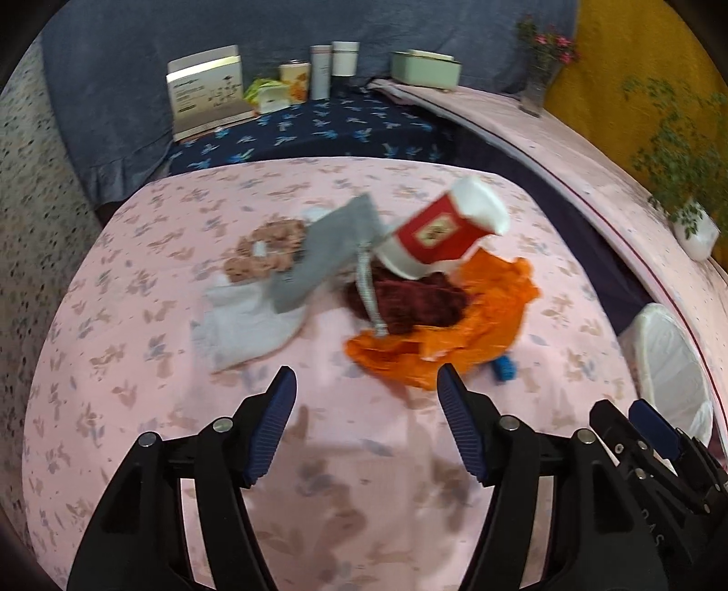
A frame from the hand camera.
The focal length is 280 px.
how far away is the point at column 306, row 167 from the camera in this shot
Use a full sentence.
Answer:
The camera sees the point at column 306, row 167 at a depth of 358 mm.
What is the distance between the camera and the point at column 412, row 331? Use a full sentence.
Answer:
Measured from the camera, the point at column 412, row 331 is 172 mm away.
Assess if the point at column 296, row 321 is at a larger distance from the camera than the point at column 129, row 223.
Answer:
No.
Is the point at column 232, row 458 nearer the camera than the point at column 457, row 277, or is it the reverse? Use a full sentence.
Answer:
Of the point at column 232, row 458 and the point at column 457, row 277, the shallower in depth is the point at column 232, row 458.
